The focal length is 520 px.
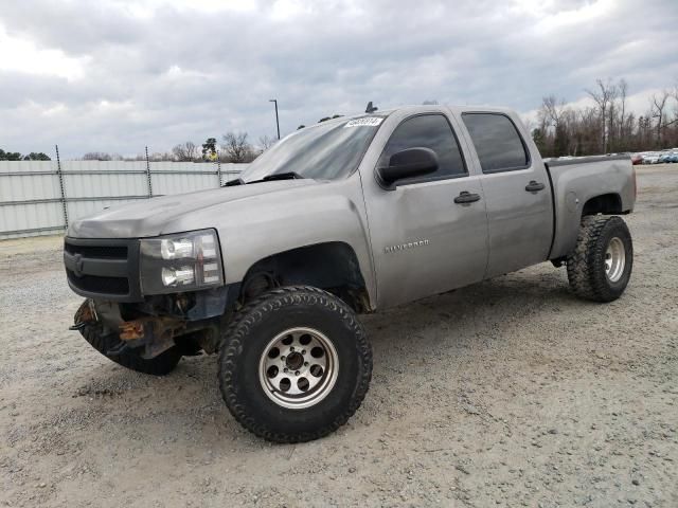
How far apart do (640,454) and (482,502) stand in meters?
0.92

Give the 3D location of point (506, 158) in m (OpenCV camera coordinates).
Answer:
(1.45, -0.83, 4.47)

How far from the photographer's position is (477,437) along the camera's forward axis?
290 cm

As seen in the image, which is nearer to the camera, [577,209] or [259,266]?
[259,266]

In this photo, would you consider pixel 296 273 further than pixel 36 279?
No

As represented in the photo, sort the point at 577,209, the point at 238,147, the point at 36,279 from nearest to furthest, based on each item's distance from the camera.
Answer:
the point at 577,209 → the point at 36,279 → the point at 238,147

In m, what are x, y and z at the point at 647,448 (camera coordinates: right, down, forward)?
(1.60, 1.00, 2.68)

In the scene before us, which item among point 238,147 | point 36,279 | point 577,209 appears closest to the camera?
point 577,209

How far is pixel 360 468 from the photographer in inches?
106

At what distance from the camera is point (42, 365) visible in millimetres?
4461

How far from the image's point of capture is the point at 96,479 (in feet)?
9.05

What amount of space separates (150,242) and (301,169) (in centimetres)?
141

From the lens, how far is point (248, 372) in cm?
275

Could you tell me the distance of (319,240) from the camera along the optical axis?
306cm

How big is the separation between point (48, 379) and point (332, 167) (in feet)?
9.32

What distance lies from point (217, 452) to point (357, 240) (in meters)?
1.48

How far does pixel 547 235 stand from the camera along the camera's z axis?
15.2 ft

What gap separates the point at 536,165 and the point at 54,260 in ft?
34.5

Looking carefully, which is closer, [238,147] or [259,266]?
[259,266]

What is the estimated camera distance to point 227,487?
8.53 ft

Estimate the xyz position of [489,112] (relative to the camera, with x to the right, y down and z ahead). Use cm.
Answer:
(133, -125, 458)

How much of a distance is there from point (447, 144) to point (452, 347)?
1.68 meters

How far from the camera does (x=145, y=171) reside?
2038 centimetres
